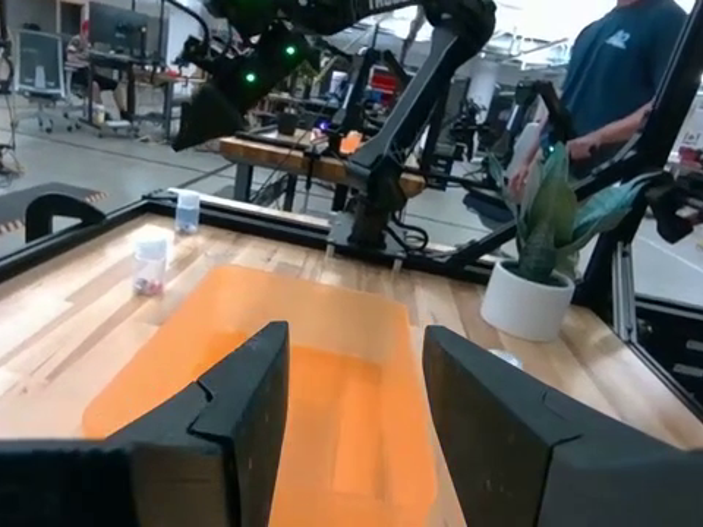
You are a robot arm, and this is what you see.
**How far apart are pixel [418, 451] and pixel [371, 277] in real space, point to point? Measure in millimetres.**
425 millimetres.

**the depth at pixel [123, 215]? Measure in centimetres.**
69.6 centimetres.

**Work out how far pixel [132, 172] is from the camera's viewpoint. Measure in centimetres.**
374.2 centimetres.

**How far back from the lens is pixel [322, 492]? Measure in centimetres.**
30.8 centimetres.

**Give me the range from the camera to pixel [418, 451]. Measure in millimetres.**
281 millimetres.

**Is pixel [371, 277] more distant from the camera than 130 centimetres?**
No.

